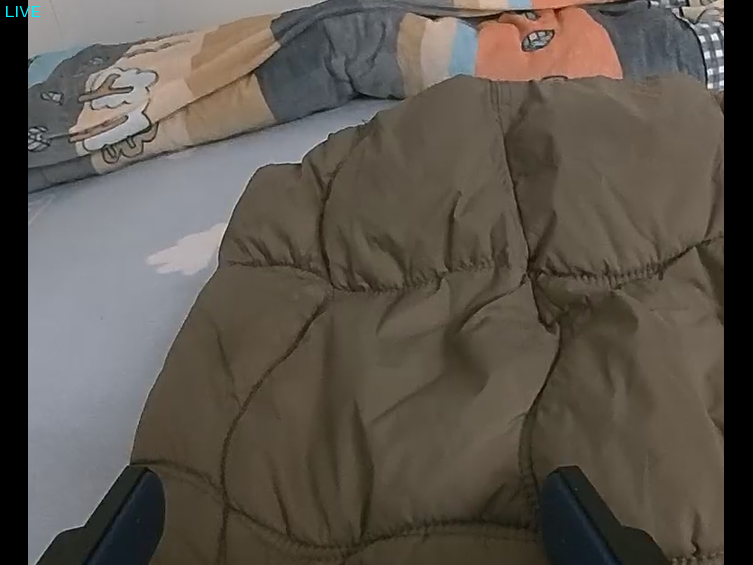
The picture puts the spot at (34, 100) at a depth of 70.4 centimeters.
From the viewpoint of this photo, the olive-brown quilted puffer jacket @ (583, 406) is 12.5 centimeters away.
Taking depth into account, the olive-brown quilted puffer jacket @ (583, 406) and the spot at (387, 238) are 9.1 centimeters apart.
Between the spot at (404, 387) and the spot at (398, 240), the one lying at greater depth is the spot at (398, 240).
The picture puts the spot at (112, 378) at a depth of 32.8 centimeters.
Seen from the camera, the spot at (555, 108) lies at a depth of 18.8 centimeters.
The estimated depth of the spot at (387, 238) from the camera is 18.9 centimeters.
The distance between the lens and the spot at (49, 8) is 101.1 centimeters.
